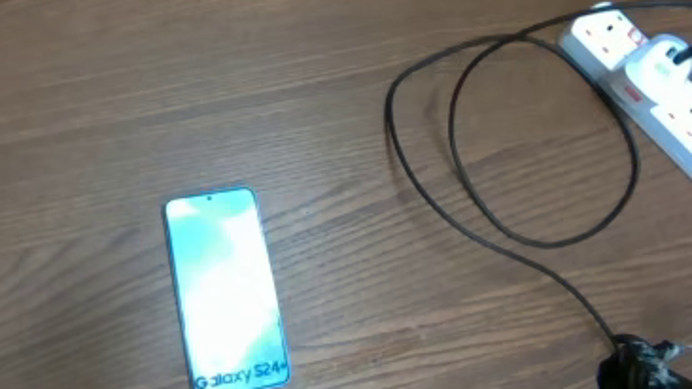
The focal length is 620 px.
Q: What is the depth separation between the surface at (23, 320) and the surface at (664, 299), the farther of the two?
A: 16 centimeters
Q: I'd like the distance from the camera to the surface at (29, 386).
A: 43 centimeters
Q: Estimate the camera's range to the surface at (154, 106).
A: 50 centimeters
Q: Checking: how far is the surface at (173, 89) from my camera right now?
A: 51 centimeters
Q: Tell me how far into the scene the surface at (640, 316) sits, measured from the camera.
A: 58 centimeters
